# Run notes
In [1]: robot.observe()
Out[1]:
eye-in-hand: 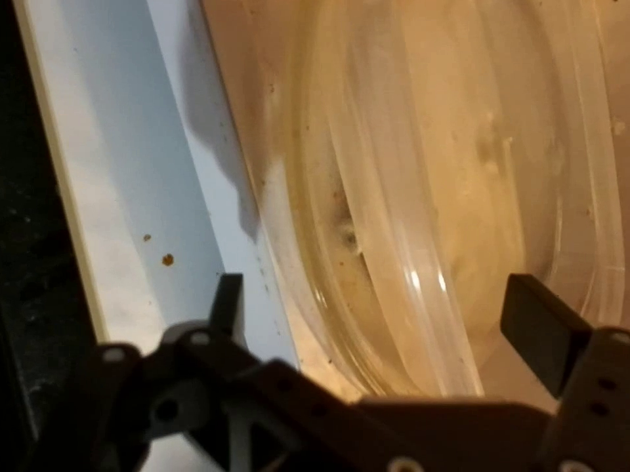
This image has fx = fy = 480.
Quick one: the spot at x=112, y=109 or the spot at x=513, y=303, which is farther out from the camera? the spot at x=112, y=109
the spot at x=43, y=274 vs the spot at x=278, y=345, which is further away the spot at x=43, y=274
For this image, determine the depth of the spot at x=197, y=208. around 23.9 cm
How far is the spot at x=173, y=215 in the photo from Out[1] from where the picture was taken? around 23.0 cm
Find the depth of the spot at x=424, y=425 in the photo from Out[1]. around 9.1 cm
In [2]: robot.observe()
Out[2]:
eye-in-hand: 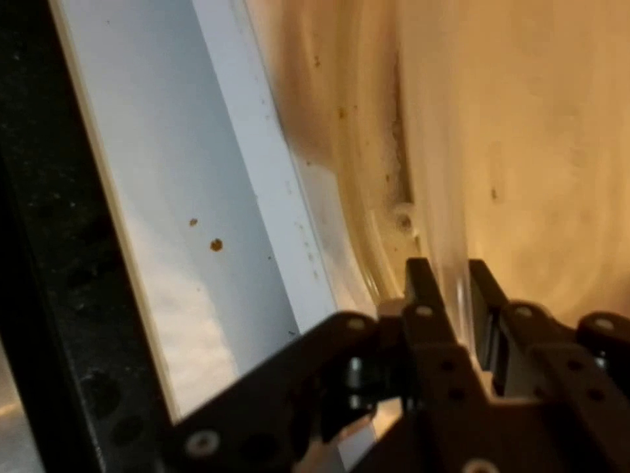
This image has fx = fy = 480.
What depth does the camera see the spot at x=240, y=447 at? around 8.5 cm
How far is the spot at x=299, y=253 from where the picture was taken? around 20.1 cm
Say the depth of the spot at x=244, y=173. around 23.5 cm
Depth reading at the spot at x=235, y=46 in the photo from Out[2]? around 17.8 cm
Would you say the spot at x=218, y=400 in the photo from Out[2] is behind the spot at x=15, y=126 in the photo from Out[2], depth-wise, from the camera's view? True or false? false
